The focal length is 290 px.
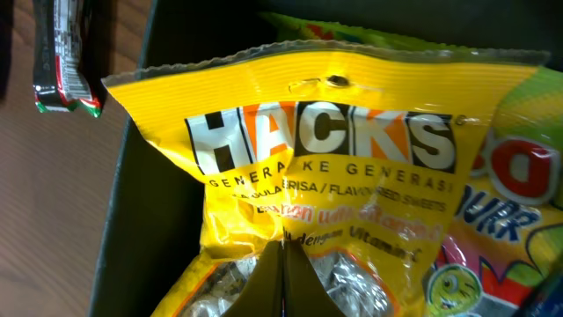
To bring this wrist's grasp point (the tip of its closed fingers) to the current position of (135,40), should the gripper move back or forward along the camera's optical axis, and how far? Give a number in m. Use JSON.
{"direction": "forward", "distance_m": 0.082}

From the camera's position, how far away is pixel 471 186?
9.7 centimetres

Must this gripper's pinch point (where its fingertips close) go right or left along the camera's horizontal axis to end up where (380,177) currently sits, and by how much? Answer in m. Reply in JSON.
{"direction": "right", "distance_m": 0.033}

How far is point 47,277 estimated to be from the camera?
0.228 m

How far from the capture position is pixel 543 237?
0.094 m

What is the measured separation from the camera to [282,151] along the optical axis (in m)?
0.090

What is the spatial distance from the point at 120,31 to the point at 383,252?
0.637 ft

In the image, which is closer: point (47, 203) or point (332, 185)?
point (332, 185)

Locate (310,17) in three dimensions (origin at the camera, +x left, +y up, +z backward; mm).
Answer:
(-16, 69, -140)

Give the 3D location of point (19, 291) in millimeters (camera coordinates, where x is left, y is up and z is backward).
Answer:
(221, -115, -242)

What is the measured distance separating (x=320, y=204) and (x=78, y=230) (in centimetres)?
20.5

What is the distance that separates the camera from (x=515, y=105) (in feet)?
0.303

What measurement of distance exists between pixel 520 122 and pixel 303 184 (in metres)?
0.075

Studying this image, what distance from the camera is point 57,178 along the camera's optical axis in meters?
0.212

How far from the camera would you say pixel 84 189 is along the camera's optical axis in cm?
20.4

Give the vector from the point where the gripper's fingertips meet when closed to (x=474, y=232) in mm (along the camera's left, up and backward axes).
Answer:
(-68, 9, -3)

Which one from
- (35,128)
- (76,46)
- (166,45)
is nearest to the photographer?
(166,45)

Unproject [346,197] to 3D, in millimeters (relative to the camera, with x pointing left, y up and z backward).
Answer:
(-22, -13, -93)

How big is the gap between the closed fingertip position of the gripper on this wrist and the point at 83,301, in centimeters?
20.7

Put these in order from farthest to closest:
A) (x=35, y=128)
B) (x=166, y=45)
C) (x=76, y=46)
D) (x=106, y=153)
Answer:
(x=35, y=128)
(x=106, y=153)
(x=76, y=46)
(x=166, y=45)

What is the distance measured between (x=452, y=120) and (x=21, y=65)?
28.2 cm

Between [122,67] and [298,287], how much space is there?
0.180 meters

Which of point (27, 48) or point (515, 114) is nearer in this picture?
point (515, 114)

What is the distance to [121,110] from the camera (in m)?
0.186

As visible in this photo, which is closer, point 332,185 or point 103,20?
point 332,185

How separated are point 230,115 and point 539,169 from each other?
102mm

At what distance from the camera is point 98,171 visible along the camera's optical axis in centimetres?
19.7
